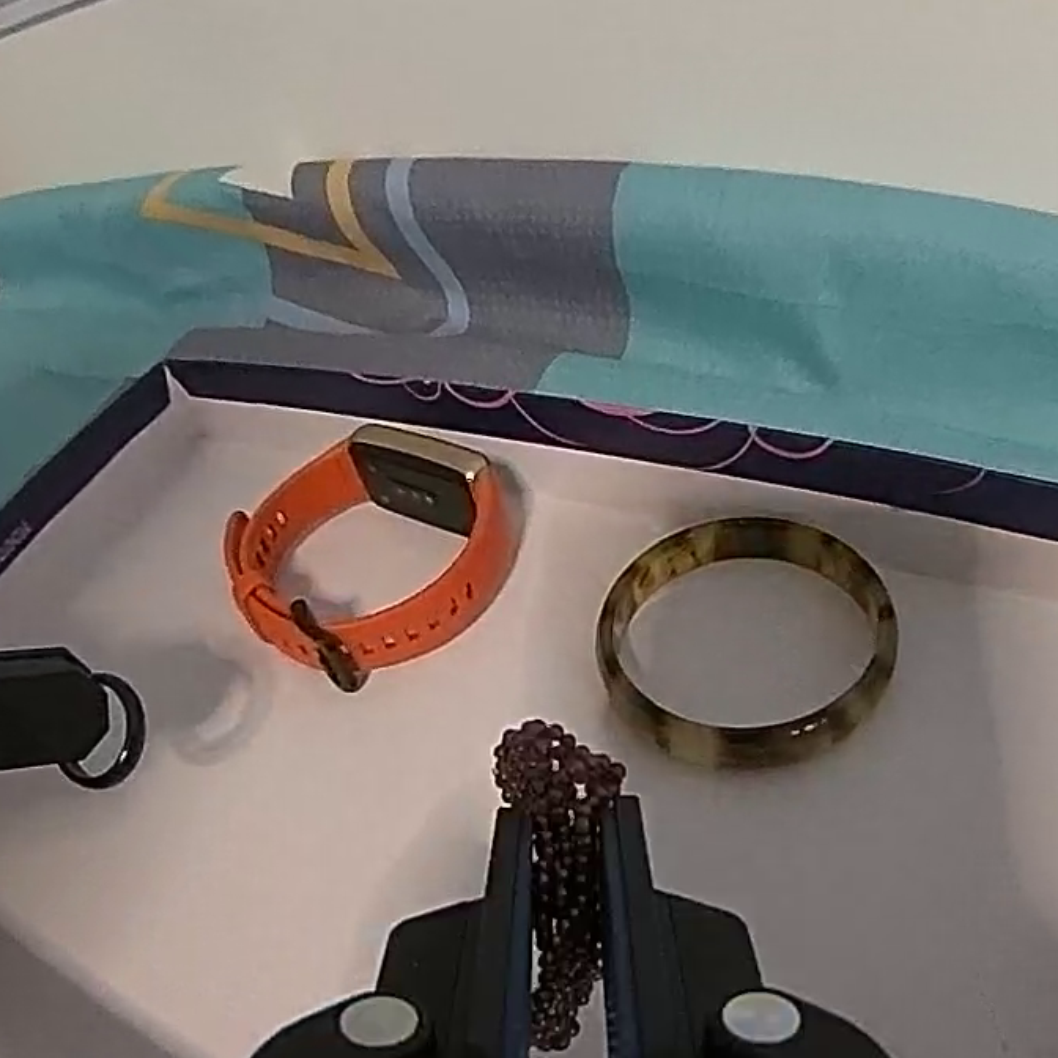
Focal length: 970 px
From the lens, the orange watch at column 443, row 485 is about 23 cm away.
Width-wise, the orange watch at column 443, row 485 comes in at 7 cm.
